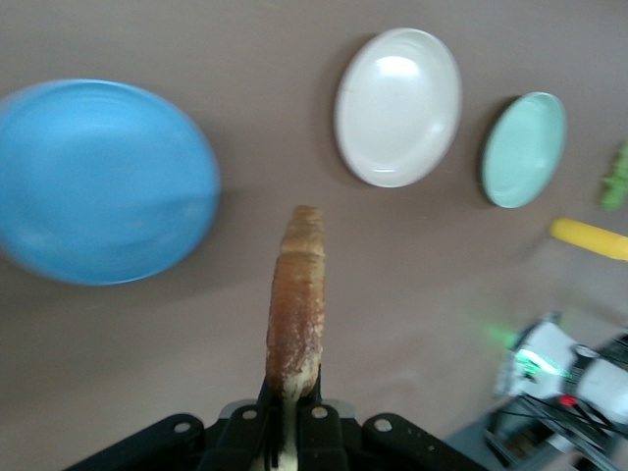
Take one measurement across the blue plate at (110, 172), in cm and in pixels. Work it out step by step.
Physical size ~ 20.0 cm
Edge pixels: (109, 81), (109, 283)
Size in the image = 283 - 81 = 202 px
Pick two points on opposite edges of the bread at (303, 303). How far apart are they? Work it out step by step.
Physical size ~ 1.7 cm
Edge pixels: (271, 302), (323, 305)
Size in the image = sqrt((323 - 271)**2 + (305 - 302)**2) = 52 px
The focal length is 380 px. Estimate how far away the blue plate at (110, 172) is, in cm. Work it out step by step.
Distance from the camera = focal length * physical size / size in the image = 380 * 20.0 / 202 = 37.6 cm
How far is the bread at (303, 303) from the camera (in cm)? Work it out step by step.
Distance from the camera = focal length * physical size / size in the image = 380 * 1.7 / 52 = 12.4 cm
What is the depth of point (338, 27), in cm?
44.4
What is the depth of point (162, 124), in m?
0.381
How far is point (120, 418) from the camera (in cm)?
49.2
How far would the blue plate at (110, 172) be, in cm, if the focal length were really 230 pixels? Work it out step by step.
Distance from the camera = focal length * physical size / size in the image = 230 * 20.0 / 202 = 22.8 cm
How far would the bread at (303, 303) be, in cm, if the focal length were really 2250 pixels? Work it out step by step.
Distance from the camera = focal length * physical size / size in the image = 2250 * 1.7 / 52 = 73.6 cm
